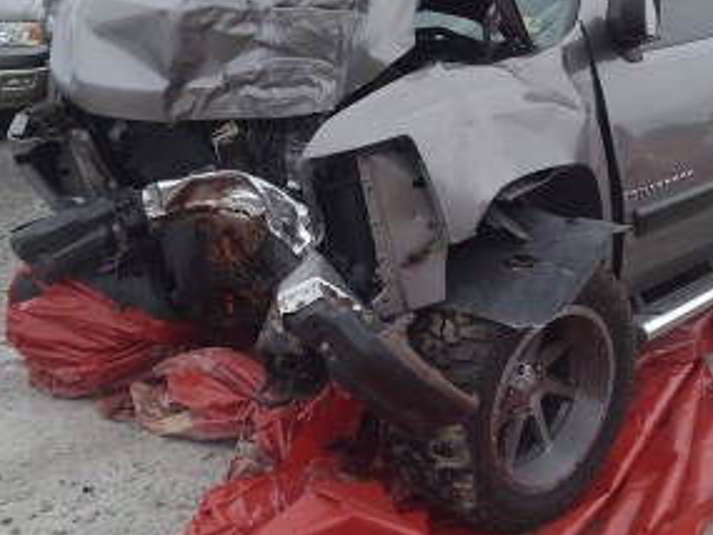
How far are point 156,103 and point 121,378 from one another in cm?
134

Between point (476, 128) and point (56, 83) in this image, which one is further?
point (56, 83)

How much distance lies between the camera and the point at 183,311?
4.61 m

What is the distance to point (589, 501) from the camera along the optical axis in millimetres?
3588

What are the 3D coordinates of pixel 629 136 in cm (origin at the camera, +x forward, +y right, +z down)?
(397, 93, -45)

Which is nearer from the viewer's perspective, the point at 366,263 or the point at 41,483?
the point at 366,263

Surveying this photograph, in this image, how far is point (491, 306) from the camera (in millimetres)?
3221

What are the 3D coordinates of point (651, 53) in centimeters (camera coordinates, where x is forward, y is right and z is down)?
(419, 107, -77)

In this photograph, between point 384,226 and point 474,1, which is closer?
point 384,226

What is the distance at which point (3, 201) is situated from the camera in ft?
27.5

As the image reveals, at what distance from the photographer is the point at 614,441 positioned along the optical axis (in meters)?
3.71

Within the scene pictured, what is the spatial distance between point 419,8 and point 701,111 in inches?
46.8

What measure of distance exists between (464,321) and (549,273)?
0.96ft

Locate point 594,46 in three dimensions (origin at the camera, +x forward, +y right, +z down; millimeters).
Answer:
(3943, 808, -752)

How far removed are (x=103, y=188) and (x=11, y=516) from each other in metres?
1.27

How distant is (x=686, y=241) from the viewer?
4.39m

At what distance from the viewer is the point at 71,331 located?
4.79m

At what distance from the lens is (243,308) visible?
4580mm

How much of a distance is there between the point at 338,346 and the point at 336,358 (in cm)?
4

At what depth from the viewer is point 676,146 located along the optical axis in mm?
4170

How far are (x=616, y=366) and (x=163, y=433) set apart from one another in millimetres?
1710
